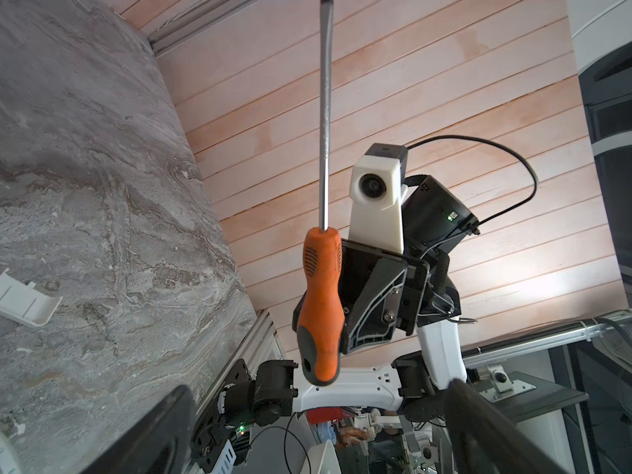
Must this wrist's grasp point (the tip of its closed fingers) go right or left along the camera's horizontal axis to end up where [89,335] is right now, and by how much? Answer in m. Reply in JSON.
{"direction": "left", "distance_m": 0.275}

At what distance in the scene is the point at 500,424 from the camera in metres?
0.07

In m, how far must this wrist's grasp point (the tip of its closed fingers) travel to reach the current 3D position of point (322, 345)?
0.06

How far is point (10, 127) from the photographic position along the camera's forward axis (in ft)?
1.03

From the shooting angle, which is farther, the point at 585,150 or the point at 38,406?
the point at 585,150

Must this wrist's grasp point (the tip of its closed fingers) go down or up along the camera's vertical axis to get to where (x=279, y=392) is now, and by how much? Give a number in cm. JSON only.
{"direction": "down", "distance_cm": 19.2}

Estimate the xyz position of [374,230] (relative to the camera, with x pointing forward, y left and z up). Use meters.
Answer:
(0.228, -0.050, 0.005)

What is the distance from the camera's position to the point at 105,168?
41.9 cm

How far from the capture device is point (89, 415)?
29.5 cm

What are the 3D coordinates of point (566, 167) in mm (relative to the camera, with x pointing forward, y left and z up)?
(656, -619, 160)

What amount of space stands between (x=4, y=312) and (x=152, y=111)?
0.46 meters

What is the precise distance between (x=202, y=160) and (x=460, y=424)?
2.628ft

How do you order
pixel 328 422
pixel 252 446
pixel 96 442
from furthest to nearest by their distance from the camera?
pixel 328 422 → pixel 252 446 → pixel 96 442

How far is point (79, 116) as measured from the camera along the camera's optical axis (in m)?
0.41

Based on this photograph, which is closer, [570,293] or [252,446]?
[252,446]

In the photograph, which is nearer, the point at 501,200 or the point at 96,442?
the point at 96,442

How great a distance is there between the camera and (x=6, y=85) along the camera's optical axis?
0.33 metres

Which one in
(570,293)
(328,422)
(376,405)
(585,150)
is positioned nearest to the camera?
(376,405)

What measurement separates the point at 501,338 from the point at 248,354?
0.69 m

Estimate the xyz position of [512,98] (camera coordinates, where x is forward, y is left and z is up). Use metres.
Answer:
(0.646, -0.473, 0.312)

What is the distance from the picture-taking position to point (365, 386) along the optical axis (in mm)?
448

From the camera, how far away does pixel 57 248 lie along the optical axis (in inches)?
12.55

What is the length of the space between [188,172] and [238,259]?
0.877ft

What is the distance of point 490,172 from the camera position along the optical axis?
26.86 inches

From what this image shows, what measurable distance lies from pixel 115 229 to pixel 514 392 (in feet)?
3.09

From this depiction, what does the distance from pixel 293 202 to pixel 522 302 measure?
68.1 centimetres

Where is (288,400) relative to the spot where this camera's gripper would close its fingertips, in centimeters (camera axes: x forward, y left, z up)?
(34.4, 4.6, -20.1)
